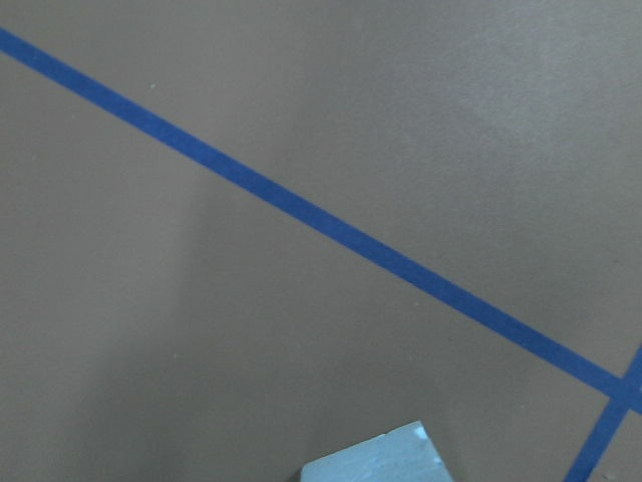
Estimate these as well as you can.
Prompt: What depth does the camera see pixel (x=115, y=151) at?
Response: Around 22.0 cm.

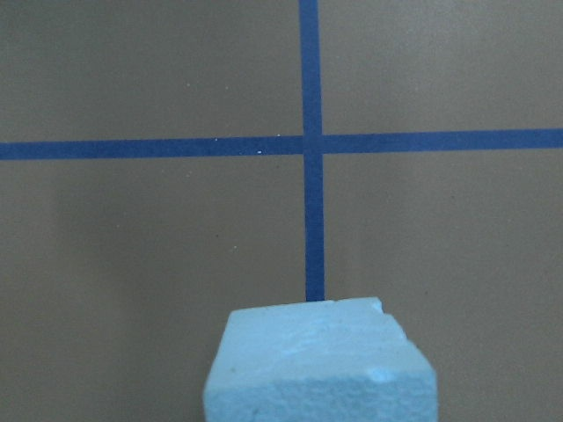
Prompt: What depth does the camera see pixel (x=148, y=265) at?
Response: Around 22.2 cm.

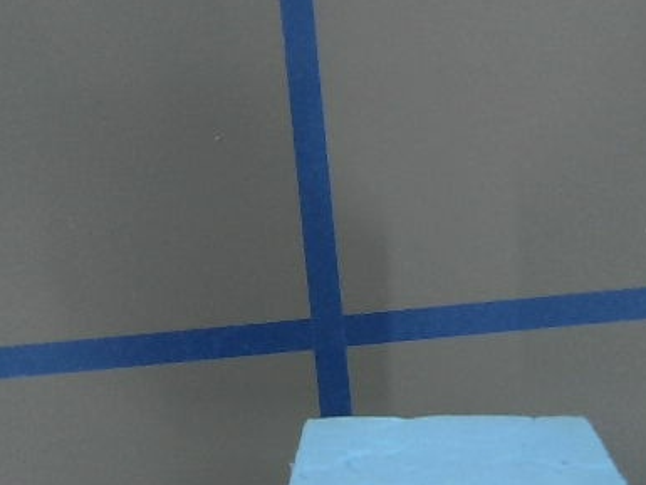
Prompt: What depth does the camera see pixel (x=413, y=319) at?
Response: Around 24.6 cm.

